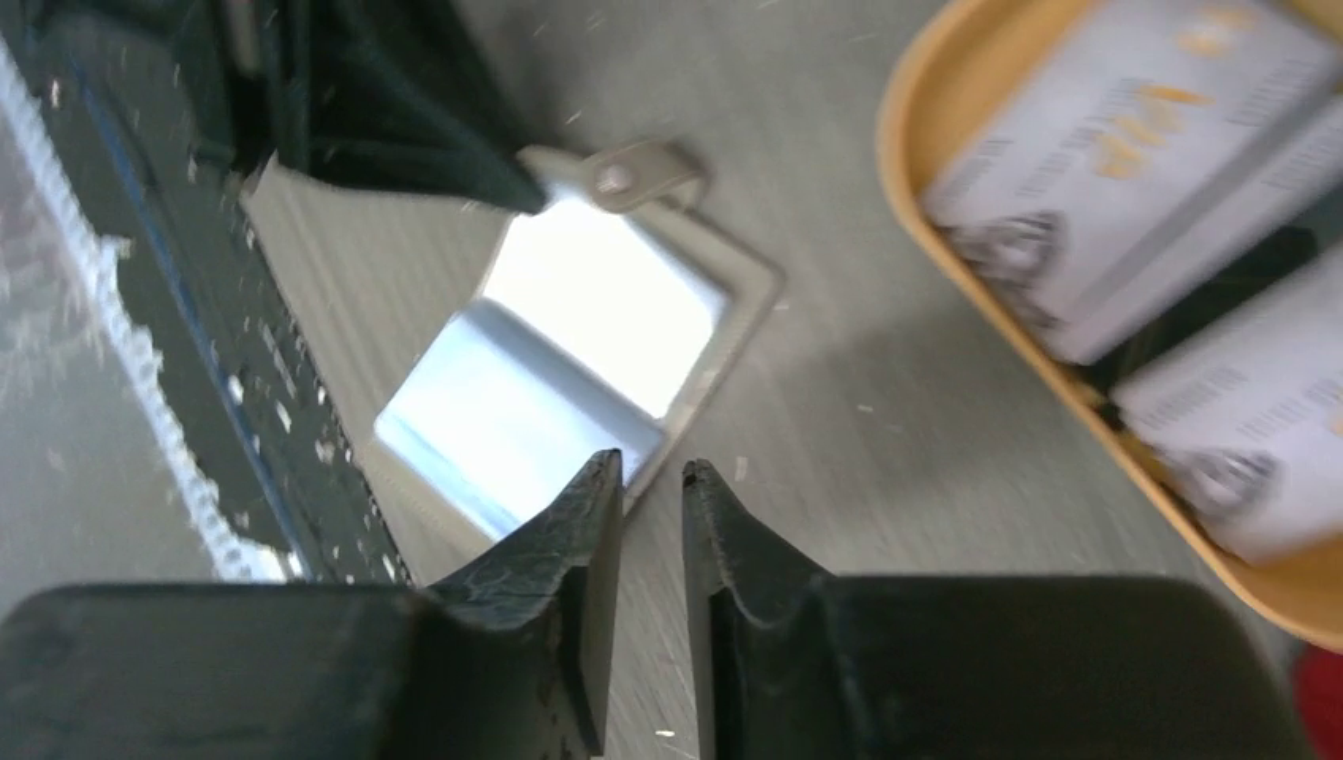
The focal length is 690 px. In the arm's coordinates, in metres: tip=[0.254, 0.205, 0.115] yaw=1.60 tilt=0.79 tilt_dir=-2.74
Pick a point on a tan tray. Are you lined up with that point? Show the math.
Tan tray: pixel (985, 40)
Going straight down, the gripper lands at: (753, 397)
Offset right in the picture ≈ 0.067 m
Offset up in the picture ≈ 0.106 m
Picture right, in the arm's axes = (cos(yaw), sin(yaw)) = (cos(1.60), sin(1.60)) = (-0.029, 1.000)
Picture up, in the arm's axes = (-sin(yaw), cos(yaw)) = (-1.000, -0.029)
Move = offset right × picture right + offset up × picture up = 0.067 × (-0.029, 1.000) + 0.106 × (-1.000, -0.029) = (-0.108, 0.064) m
Target = tip + move = (0.254, 0.205) + (-0.108, 0.064) = (0.146, 0.269) m
Distance to move = √((-0.108)² + 0.064²) = 0.126 m
Lined up (within 0.02 m)? 0.126 ≥ 0.02, so no
